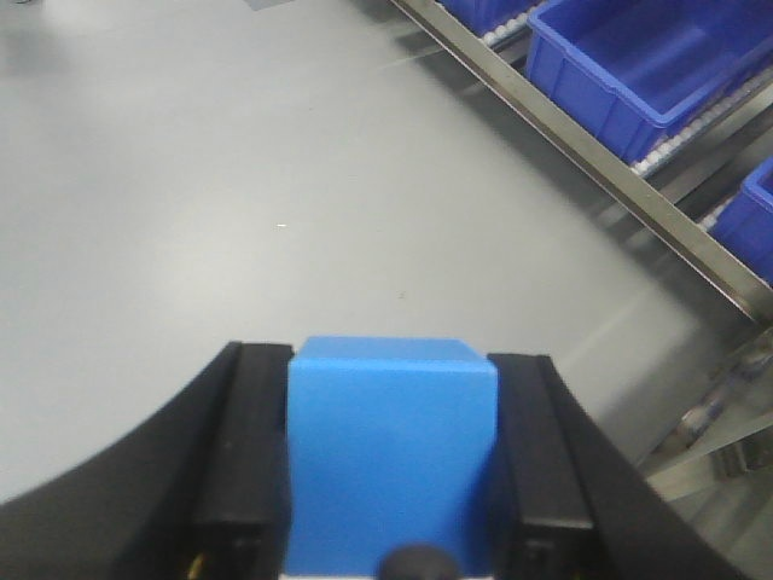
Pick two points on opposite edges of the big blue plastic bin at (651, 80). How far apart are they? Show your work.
Real span ~ 43.0 cm
Endpoints: (530, 80), (745, 80)
Span in pixels = 745 - 530 = 215 px
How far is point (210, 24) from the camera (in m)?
1.601
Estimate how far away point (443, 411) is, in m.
0.110
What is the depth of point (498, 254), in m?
1.333
